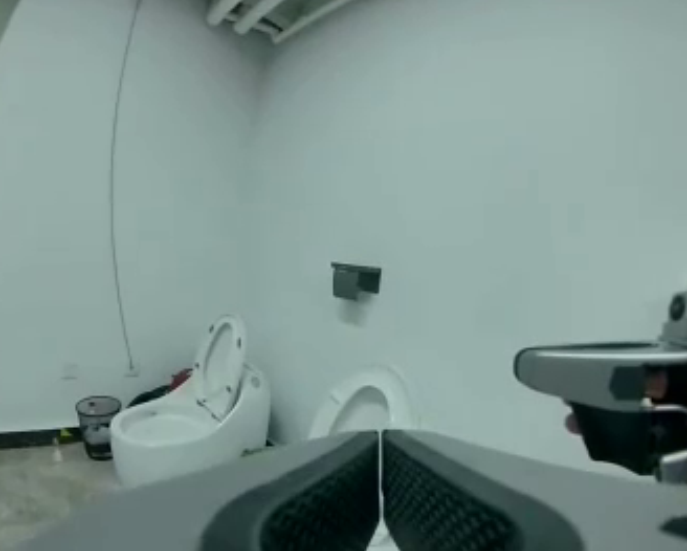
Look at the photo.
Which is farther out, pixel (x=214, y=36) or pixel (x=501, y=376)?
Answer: pixel (x=214, y=36)
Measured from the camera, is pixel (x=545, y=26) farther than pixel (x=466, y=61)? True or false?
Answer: false
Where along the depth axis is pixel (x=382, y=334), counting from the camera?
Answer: approx. 1186 millimeters
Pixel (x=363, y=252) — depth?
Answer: approx. 1269 millimeters
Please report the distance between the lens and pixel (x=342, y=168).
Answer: approx. 1378 millimeters
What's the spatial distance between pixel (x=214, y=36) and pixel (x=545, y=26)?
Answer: approx. 1888 millimeters
